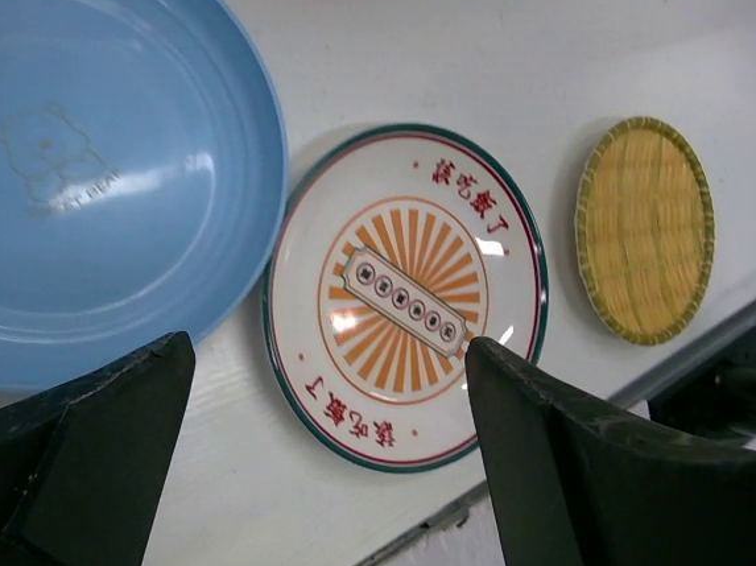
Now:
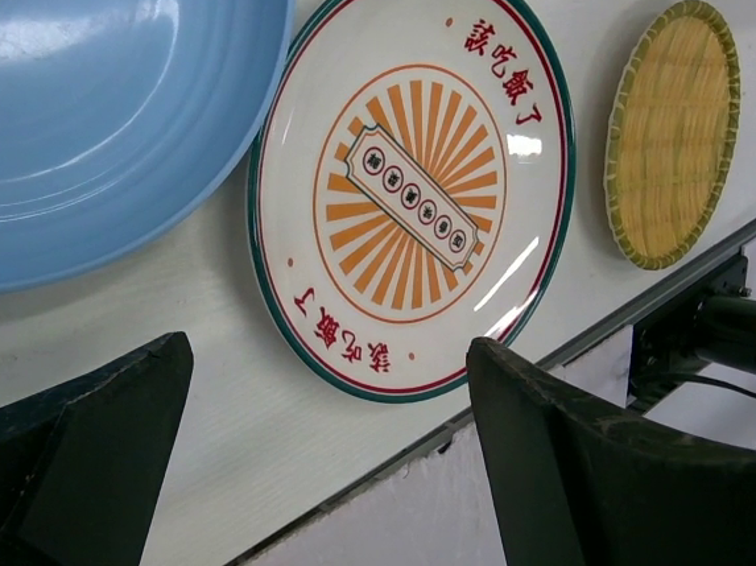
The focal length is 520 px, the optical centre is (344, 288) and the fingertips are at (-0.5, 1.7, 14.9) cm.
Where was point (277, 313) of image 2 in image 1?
[291, 397]
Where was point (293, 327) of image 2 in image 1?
[305, 409]
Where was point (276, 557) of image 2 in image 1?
out of view
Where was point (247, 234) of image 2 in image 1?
[263, 336]
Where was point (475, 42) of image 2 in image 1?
[440, 176]
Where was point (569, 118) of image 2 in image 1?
[532, 222]
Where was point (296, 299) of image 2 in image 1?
[307, 386]
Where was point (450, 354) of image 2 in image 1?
[451, 430]
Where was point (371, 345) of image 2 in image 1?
[376, 423]
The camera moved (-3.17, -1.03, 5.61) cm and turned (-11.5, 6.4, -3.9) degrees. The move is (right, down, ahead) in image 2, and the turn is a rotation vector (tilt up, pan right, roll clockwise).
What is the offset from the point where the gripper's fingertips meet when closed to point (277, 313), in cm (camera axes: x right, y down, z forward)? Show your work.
Match in image 1: (291, 397)
Lens distortion: small
With the camera's turn undone = (291, 397) rotated by (11.5, -6.4, 3.9) degrees = (229, 286)
Shift in x = 229 - 277 = -48 px
Pixels from centre = 229 - 344 = -115 px
Depth = (focal length * move right - pixels from centre * move ahead) / shift = (520 * (-3.17) - (-115) * 5.61) / (-48) = (-1648.4 - (-645.15)) / (-48) = -1003.25 / (-48) = 20.9 cm
Right of the camera = (x - centre x) * depth / focal length = (277 - 344) * 20.9 / 520 = -2.7 cm
Down from the camera = (y - centre y) * depth / focal length = (313 - 288) * 20.9 / 520 = 1.0 cm
From the fingertips = (right, down, depth) - fingertips = (-2.7, 1.0, 20.9) - (-0.5, 1.7, 14.9) = (-2.2, -0.7, 6.0) cm
Is that point where the fingertips would close? no
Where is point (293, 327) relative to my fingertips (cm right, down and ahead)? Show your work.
Match in image 1: (305, 409)
Lens distortion: small
With the camera's turn undone = (305, 409) rotated by (11.5, -6.4, 3.9) degrees = (243, 299)
Shift in x = 243 - 293 = -50 px
Pixels from centre = 243 - 344 = -101 px
Depth = (focal length * move right - pixels from centre * move ahead) / shift = (520 * (-3.17) - (-101) * 5.61) / (-50) = (-1648.4 - (-566.61)) / (-50) = -1081.79 / (-50) = 21.6 cm
Right of the camera = (x - centre x) * depth / focal length = (293 - 344) * 21.6 / 520 = -2.1 cm
Down from the camera = (y - centre y) * depth / focal length = (327 - 288) * 21.6 / 520 = 1.6 cm
From the fingertips = (right, down, depth) - fingertips = (-2.1, 1.6, 21.6) - (-0.5, 1.7, 14.9) = (-1.6, -0.1, 6.7) cm
Is that point where the fingertips would close? no
